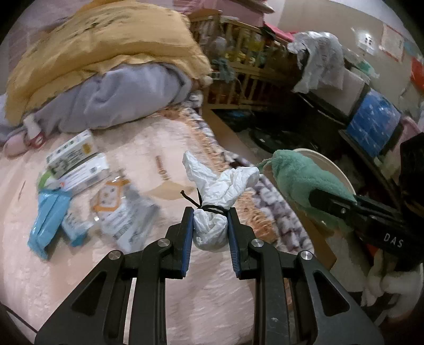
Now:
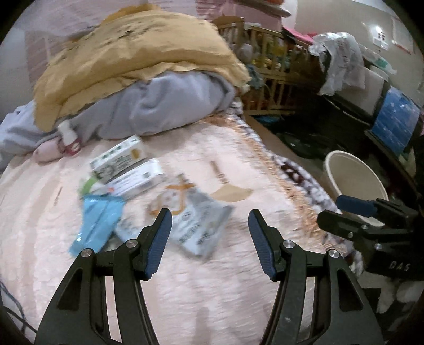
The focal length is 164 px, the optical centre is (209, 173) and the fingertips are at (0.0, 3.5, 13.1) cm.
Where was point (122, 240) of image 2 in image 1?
[69, 234]
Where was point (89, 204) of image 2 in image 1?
[43, 199]
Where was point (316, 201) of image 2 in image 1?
[265, 202]
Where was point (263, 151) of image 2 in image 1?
[212, 147]
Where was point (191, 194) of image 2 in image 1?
[125, 191]
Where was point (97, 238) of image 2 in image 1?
[48, 231]
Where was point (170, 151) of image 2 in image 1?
[120, 145]
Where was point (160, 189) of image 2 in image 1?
[102, 184]
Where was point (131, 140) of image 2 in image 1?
[83, 135]
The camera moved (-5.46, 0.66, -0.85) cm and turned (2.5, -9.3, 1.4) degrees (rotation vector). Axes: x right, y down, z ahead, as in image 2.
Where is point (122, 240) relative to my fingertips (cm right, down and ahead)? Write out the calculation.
Match in image 1: (69, 234)
Lens distortion: too large to triangulate
Depth by eye ≈ 21.0 cm
Right of the camera ≈ -13.4 cm
Down from the camera ≈ 10.2 cm
From the fingertips = (right, down, depth) - fingertips = (-13.4, 10.2, 21.0) - (0.0, 3.5, 13.1) = (-13.4, 6.7, 7.9) cm
Between the fingers? no
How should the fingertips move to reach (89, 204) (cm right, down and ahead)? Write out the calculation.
Match in image 1: (43, 199)
Lens distortion: too large to triangulate
Depth by eye ≈ 21.4 cm
Right of the camera ≈ -19.9 cm
Down from the camera ≈ 5.1 cm
From the fingertips = (right, down, depth) - fingertips = (-19.9, 5.1, 21.4) - (0.0, 3.5, 13.1) = (-19.9, 1.6, 8.3) cm
Between the fingers? no
